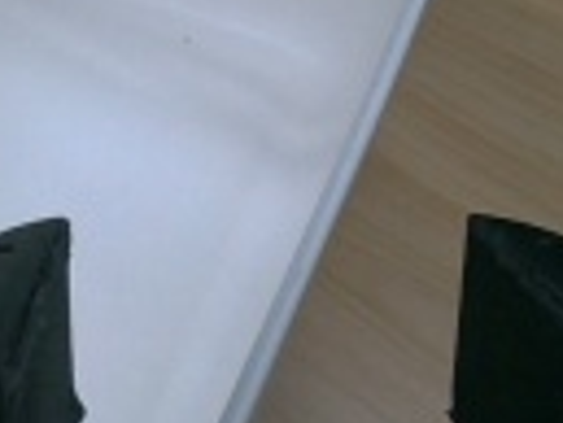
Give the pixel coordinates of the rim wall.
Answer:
(250,390)

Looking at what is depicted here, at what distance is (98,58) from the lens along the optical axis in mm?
309

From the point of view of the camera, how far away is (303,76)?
0.314m

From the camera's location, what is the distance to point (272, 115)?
30.4cm

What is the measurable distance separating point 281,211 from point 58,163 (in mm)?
69

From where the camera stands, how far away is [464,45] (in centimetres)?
34.4

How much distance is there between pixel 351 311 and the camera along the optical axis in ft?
0.877

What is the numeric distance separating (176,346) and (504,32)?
178 mm

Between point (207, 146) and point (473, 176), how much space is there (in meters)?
0.084

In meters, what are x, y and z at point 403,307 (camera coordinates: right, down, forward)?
(0.034, 0.027, 0.271)

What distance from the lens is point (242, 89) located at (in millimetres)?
309

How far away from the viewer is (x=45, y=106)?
0.966 ft

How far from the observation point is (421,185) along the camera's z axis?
300 millimetres

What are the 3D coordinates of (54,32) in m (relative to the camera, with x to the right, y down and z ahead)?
(-0.076, -0.060, 0.312)
